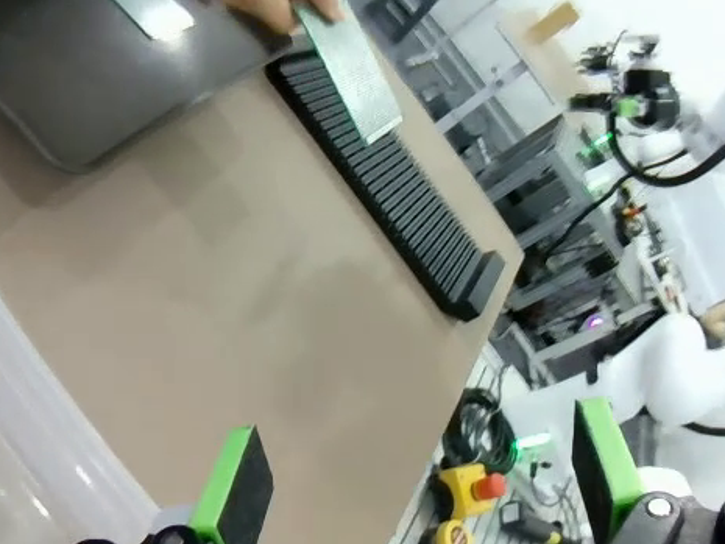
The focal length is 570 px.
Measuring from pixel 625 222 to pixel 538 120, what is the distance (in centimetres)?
174.4

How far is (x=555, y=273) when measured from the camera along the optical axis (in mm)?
2755

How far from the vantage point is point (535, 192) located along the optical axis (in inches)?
106.50

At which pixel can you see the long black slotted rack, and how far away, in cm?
(387, 183), 81.8 cm

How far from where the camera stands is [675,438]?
3405 mm

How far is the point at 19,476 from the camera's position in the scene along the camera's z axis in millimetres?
326

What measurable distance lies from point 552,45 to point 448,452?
256.3cm

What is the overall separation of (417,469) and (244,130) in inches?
17.97

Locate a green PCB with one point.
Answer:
[350,70]

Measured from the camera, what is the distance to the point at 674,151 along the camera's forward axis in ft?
7.507

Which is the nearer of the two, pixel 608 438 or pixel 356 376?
pixel 608 438

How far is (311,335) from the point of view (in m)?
0.603

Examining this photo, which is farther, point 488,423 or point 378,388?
point 488,423

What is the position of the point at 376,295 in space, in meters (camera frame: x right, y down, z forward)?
(0.018, 0.030, 0.715)

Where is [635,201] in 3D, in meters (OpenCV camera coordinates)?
(1.374, -0.351, 2.611)

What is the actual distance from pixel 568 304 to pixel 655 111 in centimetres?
236.1

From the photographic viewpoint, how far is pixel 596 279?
2710 millimetres

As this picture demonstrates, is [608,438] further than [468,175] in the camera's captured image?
No

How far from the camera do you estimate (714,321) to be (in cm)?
257.8
